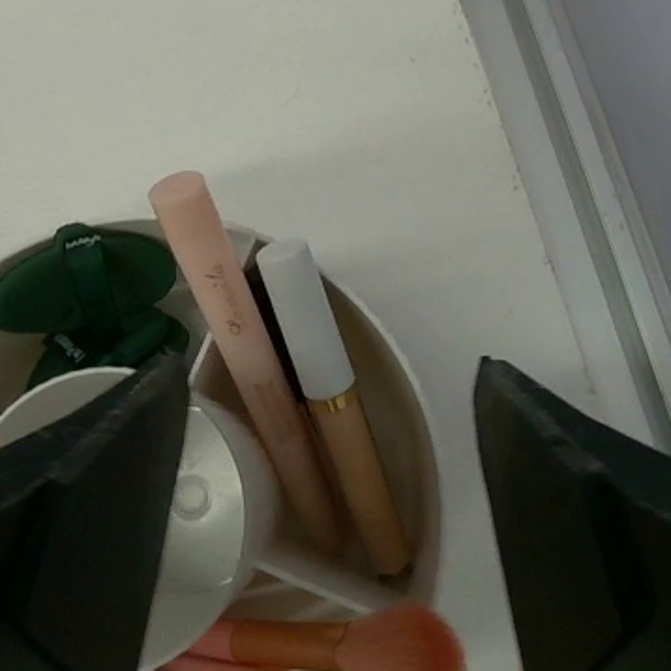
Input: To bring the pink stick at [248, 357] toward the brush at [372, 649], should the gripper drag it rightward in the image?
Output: yes
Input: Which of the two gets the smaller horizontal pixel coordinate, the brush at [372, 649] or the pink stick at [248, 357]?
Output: the pink stick
